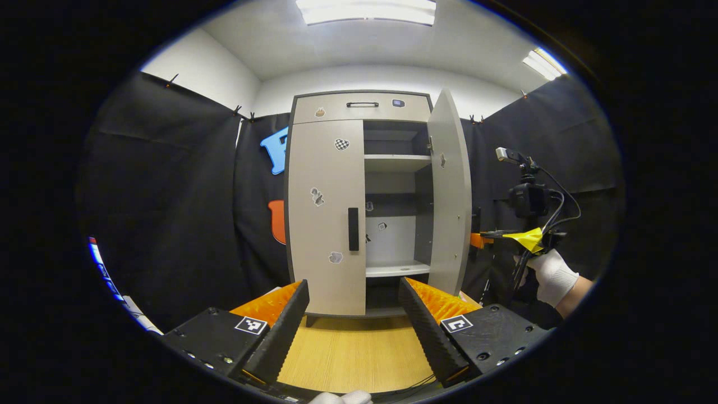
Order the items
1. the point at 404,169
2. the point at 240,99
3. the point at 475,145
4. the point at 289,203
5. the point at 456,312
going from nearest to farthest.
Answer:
the point at 456,312
the point at 289,203
the point at 404,169
the point at 475,145
the point at 240,99

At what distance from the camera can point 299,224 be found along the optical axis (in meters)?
0.542

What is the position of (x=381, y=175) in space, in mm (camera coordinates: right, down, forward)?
(114, -152, 828)

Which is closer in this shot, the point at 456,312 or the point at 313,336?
the point at 456,312

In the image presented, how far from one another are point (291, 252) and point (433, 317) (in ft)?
1.795

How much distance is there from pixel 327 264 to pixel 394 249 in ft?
1.303

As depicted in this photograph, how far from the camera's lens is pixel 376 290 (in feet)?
2.654

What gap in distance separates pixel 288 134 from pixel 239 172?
659mm

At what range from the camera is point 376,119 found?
1.804 ft

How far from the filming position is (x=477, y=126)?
3.203 ft

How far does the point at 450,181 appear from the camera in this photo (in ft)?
1.331

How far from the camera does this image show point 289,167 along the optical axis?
53.9cm

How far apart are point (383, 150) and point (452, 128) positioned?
0.498m

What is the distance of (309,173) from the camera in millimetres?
541

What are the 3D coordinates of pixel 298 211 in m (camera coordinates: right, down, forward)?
(-0.184, 0.026, 0.541)

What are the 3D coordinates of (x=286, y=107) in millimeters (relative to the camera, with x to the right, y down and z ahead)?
(-693, -1079, 1423)

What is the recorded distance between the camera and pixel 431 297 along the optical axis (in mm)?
107

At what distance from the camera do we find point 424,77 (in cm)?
137.6

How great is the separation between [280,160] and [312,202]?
2.201 ft

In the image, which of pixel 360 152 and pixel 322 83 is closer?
pixel 360 152

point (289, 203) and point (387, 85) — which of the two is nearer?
point (289, 203)

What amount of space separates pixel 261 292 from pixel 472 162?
1.760m

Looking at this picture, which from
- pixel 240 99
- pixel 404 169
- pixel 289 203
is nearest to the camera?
pixel 289 203
